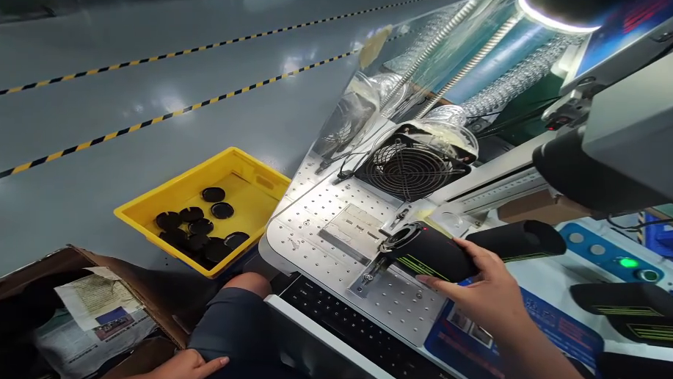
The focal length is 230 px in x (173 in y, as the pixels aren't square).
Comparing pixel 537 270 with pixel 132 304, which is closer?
pixel 132 304

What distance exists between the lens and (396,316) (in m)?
0.38

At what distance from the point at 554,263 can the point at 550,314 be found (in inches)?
6.38

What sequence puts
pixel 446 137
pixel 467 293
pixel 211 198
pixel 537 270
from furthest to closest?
pixel 211 198
pixel 537 270
pixel 446 137
pixel 467 293

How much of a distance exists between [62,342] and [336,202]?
85.3 cm

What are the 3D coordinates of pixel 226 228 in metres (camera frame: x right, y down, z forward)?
(-0.381, 0.176, 0.735)

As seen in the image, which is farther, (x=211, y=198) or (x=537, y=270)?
(x=211, y=198)

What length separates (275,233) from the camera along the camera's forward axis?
1.255 ft

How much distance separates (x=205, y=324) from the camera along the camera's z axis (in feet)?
1.31

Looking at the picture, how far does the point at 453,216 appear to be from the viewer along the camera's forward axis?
0.59 meters

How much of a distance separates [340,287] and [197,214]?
2.111ft

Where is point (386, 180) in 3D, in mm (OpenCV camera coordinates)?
(94, -20, 539)

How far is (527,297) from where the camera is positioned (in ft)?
1.79

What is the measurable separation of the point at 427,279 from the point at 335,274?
13.5 centimetres

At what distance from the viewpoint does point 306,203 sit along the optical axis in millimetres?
453

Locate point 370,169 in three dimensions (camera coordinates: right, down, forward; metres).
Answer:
(0.063, -0.052, 0.538)

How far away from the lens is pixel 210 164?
72.7 centimetres

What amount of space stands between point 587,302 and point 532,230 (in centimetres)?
29.2

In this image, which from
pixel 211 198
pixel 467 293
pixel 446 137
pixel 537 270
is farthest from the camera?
pixel 211 198

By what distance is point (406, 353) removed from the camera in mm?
391

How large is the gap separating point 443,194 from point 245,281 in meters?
0.56

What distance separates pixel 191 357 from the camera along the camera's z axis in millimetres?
300

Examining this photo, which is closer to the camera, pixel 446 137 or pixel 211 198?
pixel 446 137
